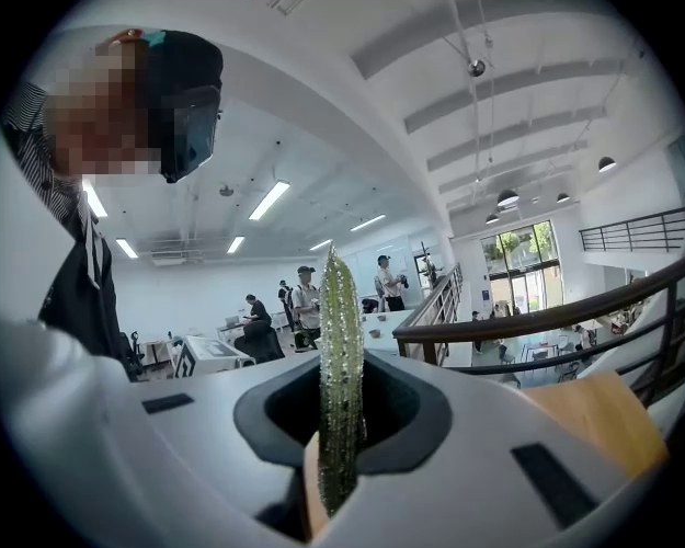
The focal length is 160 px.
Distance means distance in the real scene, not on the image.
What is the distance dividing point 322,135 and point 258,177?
9.119 ft

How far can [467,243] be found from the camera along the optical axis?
5.93m

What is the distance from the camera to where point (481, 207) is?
5.23m

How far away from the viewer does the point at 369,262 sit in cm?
587.5

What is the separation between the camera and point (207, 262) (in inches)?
170.52

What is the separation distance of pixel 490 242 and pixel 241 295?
979.7cm

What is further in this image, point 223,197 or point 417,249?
point 417,249

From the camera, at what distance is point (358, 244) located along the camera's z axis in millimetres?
6284

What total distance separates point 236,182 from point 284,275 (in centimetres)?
413.8

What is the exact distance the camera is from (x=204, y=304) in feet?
13.75

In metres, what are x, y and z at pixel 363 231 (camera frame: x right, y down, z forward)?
(0.785, -1.596, 6.077)

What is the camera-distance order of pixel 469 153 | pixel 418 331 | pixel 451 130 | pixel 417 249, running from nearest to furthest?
1. pixel 418 331
2. pixel 451 130
3. pixel 469 153
4. pixel 417 249

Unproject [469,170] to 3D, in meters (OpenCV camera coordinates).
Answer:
(3.613, -2.929, 3.491)

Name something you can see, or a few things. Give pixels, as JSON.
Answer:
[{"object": "hall", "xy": [305, 301]}]

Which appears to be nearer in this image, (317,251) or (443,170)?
(443,170)

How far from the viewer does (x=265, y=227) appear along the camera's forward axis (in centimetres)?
503.7

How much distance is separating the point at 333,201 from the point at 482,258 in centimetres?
638.5

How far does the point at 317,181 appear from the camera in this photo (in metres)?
3.46
